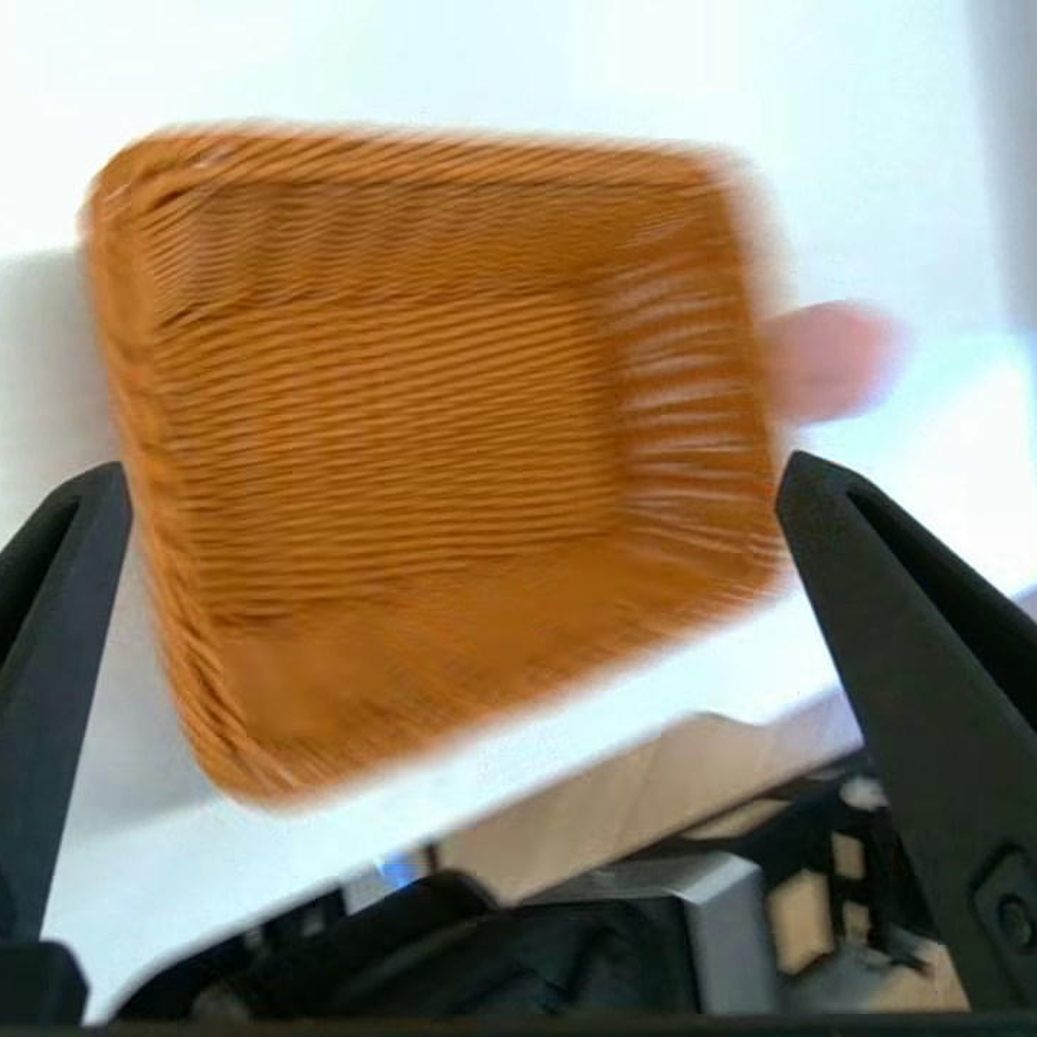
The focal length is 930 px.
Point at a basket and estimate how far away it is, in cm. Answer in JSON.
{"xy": [429, 434], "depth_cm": 41.2}
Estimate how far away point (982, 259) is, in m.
0.731
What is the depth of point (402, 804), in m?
0.411
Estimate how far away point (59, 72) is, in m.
0.334
